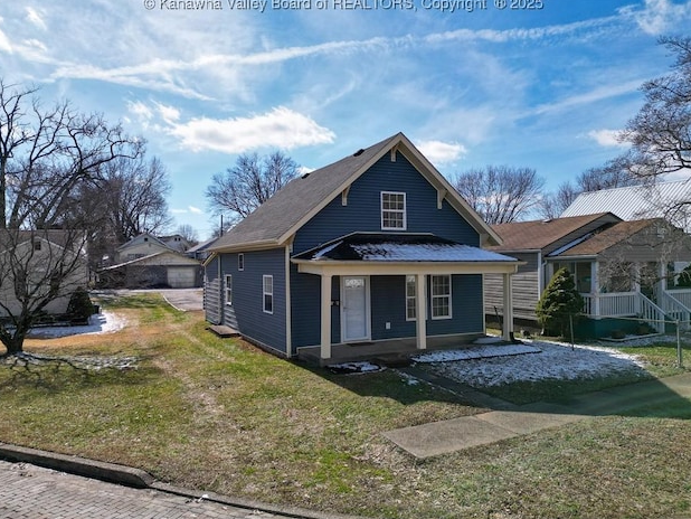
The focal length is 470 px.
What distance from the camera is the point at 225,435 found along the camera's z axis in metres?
7.11

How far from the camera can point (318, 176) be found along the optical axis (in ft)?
59.4

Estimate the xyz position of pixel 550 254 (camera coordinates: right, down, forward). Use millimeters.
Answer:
(8599, -209, 19777)

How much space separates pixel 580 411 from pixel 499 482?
3.92 m

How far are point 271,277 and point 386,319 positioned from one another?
375 cm

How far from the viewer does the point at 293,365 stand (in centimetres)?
1218

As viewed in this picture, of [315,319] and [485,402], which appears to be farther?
[315,319]

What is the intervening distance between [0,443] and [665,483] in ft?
28.8

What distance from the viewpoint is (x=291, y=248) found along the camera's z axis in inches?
519

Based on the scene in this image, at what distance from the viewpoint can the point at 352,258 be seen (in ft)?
39.5

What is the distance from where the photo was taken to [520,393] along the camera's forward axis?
959cm

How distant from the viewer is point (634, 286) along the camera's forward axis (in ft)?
61.7

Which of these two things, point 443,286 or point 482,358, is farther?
point 443,286

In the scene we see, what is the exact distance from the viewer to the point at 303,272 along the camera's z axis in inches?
508

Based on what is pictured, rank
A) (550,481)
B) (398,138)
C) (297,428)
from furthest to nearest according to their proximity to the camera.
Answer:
(398,138)
(297,428)
(550,481)

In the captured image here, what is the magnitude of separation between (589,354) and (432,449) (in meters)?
9.83

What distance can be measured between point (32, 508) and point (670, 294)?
22509mm

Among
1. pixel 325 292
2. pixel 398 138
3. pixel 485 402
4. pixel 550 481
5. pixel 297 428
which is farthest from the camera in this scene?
pixel 398 138

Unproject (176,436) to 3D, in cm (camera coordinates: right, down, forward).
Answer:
(-255, 266, 705)

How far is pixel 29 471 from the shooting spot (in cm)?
615

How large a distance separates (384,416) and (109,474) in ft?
13.8

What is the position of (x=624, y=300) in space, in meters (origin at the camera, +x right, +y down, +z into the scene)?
(11.09, 1.62, 18.76)

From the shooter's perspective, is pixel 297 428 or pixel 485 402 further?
pixel 485 402
